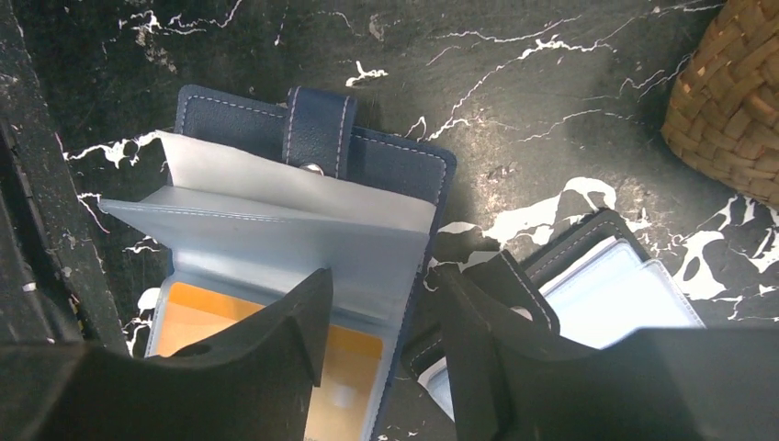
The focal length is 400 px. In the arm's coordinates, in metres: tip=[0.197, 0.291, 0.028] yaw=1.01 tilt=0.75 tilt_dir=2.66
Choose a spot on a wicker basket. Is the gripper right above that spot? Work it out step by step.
Wicker basket: pixel (720, 128)
Spot straight below the gripper: (385, 275)
Error right in the image ≈ 0.100 m
Error up in the image ≈ 0.050 m
Image right, in the arm's axes = (cos(yaw), sin(yaw)) = (cos(1.01), sin(1.01)) = (0.532, 0.847)
Image up, in the arm's axes = (-sin(yaw), cos(yaw)) = (-0.847, 0.532)
Move = error right * image right + error up * image up = 0.100 * (0.532, 0.847) + 0.050 * (-0.847, 0.532) = (0.011, 0.111) m
Goal = tip + move = (0.197, 0.291) + (0.011, 0.111) = (0.208, 0.402) m
Length of the move = sqrt(0.011^2 + 0.111^2) = 0.112 m
Lined up (within 0.02 m)? 0.112 >= 0.02, so no
